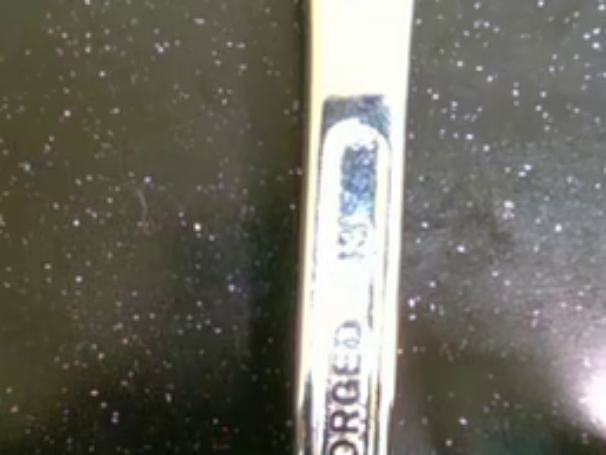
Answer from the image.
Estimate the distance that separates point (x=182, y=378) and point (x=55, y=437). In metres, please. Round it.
0.02 metres
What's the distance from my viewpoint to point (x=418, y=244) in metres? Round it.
0.10 metres
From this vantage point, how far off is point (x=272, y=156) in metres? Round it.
0.10 metres
